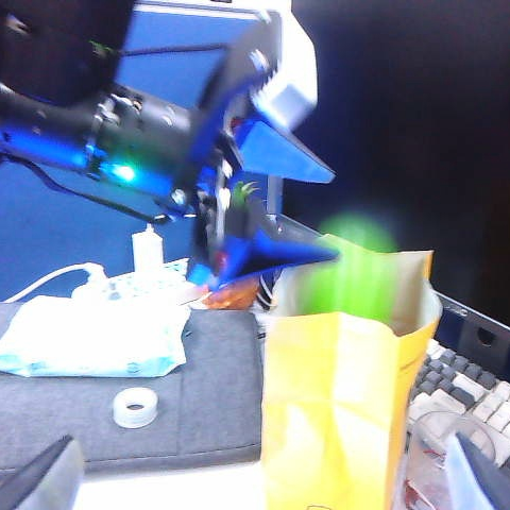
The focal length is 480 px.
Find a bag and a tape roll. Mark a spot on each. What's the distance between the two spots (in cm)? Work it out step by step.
Bag: pixel (340, 372), depth ~ 30.6 cm
Tape roll: pixel (135, 404), depth ~ 56.0 cm
Difference across the image ~ 24.2 cm
Depth difference = 56.0 - 30.6 = 25.4 cm
Total distance = sqrt(difference across the image**2 + depth difference**2) = sqrt(24.2**2 + 25.4**2) = 35.1 cm
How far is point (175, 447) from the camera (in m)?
0.526
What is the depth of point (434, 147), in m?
0.506
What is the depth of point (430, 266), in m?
0.548
